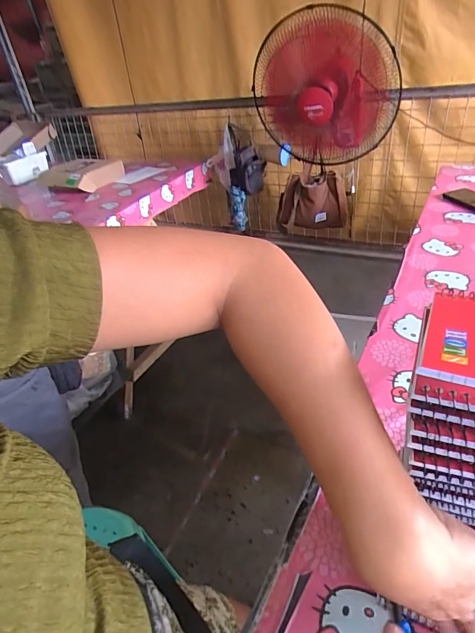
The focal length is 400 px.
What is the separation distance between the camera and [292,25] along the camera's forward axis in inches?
43.13

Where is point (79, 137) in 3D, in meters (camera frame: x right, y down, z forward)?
(-0.889, -1.005, 2.241)

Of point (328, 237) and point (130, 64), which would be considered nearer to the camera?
point (328, 237)

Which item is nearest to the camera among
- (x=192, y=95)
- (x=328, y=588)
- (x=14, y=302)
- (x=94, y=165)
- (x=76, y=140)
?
(x=14, y=302)

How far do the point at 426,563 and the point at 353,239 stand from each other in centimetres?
167.2

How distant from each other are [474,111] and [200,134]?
110.8cm

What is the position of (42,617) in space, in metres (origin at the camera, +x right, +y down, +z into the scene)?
(-0.095, 0.148, 0.195)

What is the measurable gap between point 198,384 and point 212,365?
0.104m

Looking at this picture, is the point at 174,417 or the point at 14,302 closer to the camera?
the point at 14,302

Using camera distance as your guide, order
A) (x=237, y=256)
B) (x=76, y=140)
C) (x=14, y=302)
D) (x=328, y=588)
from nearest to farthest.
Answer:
1. (x=14, y=302)
2. (x=237, y=256)
3. (x=328, y=588)
4. (x=76, y=140)

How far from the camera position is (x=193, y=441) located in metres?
1.629

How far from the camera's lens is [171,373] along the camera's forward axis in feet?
5.902

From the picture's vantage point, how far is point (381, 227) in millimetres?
1649

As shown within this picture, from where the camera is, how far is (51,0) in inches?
71.36

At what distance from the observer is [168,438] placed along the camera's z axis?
5.398ft

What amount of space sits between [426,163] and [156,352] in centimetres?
124.9

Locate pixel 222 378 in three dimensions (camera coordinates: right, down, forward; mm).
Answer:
(-67, 268, 1732)

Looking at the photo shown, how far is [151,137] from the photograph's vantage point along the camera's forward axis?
2.033 metres

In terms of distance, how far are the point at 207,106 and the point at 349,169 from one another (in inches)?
27.26

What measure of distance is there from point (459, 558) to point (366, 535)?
0.054m

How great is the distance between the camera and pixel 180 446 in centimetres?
160.9

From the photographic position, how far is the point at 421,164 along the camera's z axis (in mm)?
1435

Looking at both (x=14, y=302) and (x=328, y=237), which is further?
(x=328, y=237)
